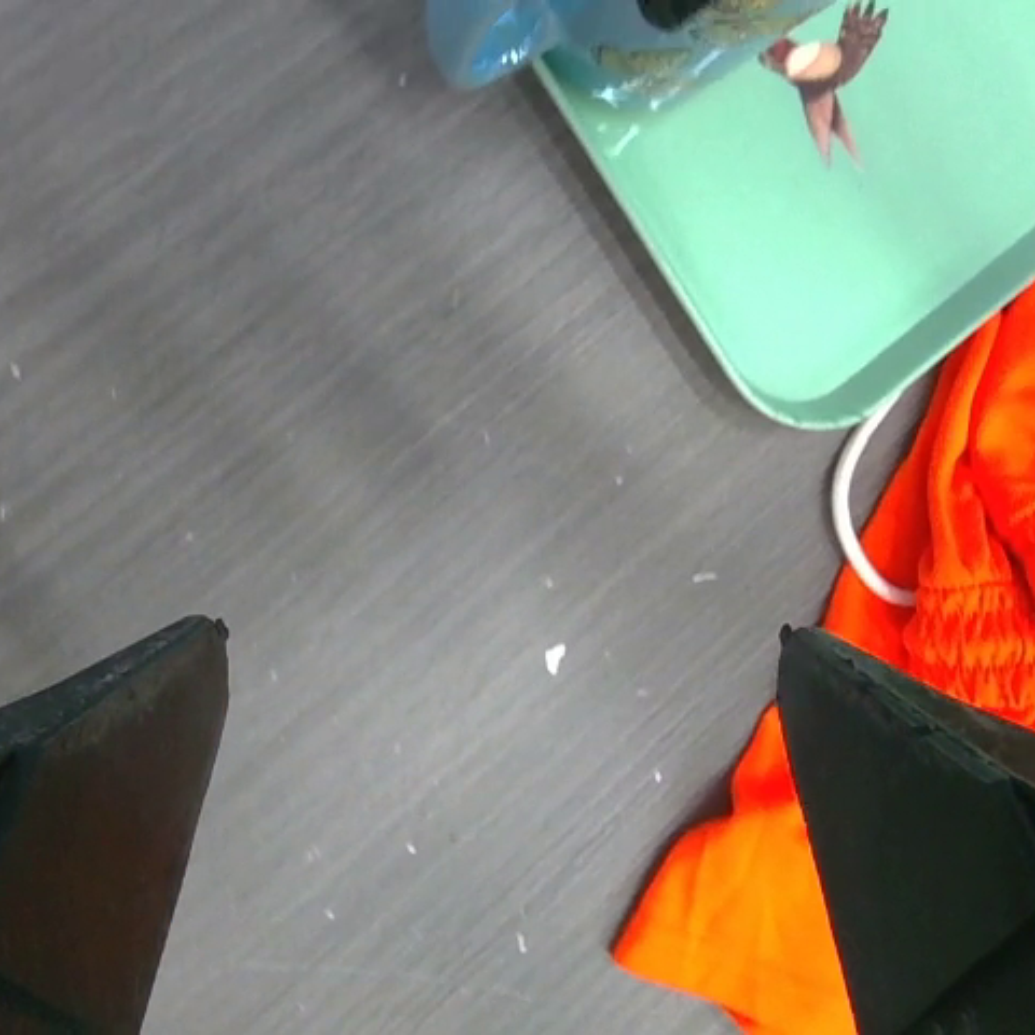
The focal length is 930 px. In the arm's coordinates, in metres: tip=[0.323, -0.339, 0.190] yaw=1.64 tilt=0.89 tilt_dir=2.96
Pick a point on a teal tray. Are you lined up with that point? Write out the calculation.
Teal tray: at (842, 259)
Spot straight below the gripper: (357, 565)
Offset right in the image ≈ 0.181 m
Offset up in the image ≈ 0.114 m
Image right, in the arm's axes = (cos(yaw), sin(yaw)) = (cos(1.64), sin(1.64)) = (-0.069, 0.998)
Image up, in the arm's axes = (-sin(yaw), cos(yaw)) = (-0.998, -0.069)
Move = offset right × image right + offset up × image up = 0.181 × (-0.069, 0.998) + 0.114 × (-0.998, -0.069) = (-0.126, 0.173) m
Target = tip + move = (0.323, -0.339) + (-0.126, 0.173) = (0.197, -0.166) m
Length of the move = √((-0.126)² + 0.173²) = 0.214 m
Lined up (within 0.02 m)? 0.214 ≥ 0.02, so no
